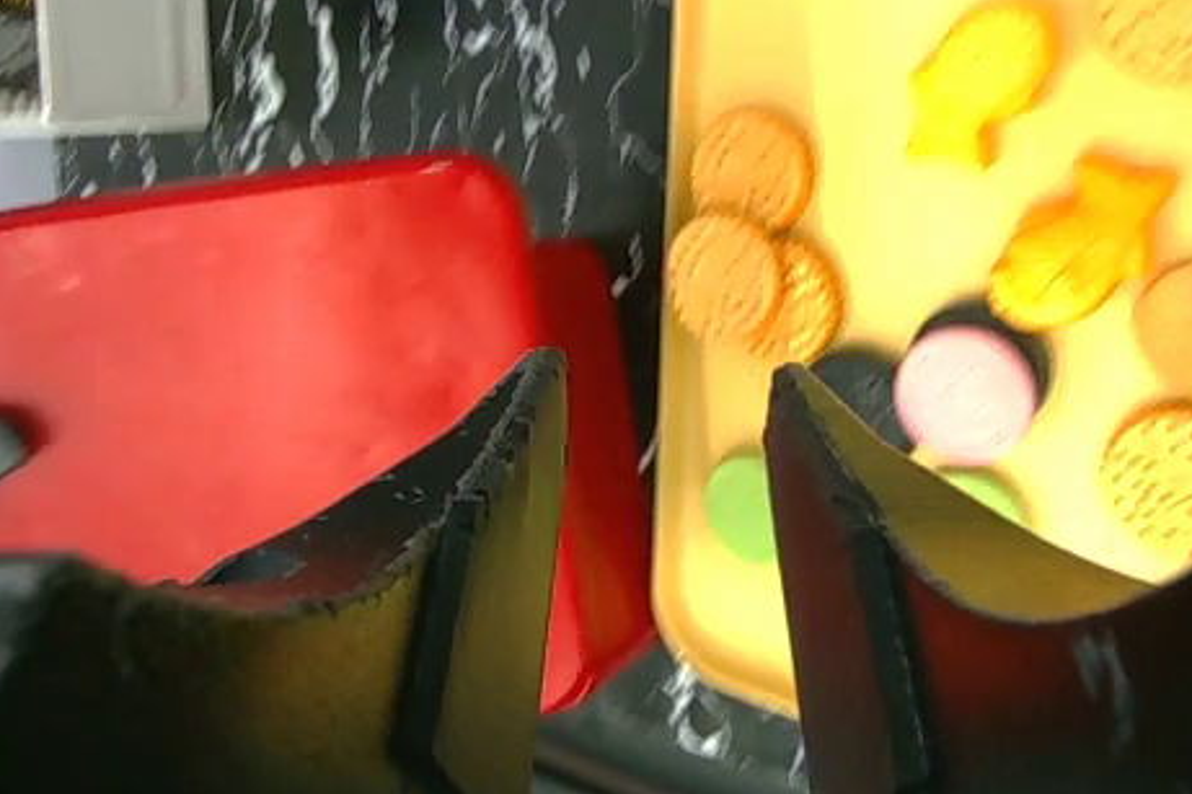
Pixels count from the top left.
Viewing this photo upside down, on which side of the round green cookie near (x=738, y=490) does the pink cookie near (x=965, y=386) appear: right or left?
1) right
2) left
2

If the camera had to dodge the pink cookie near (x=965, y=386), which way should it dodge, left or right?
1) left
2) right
1

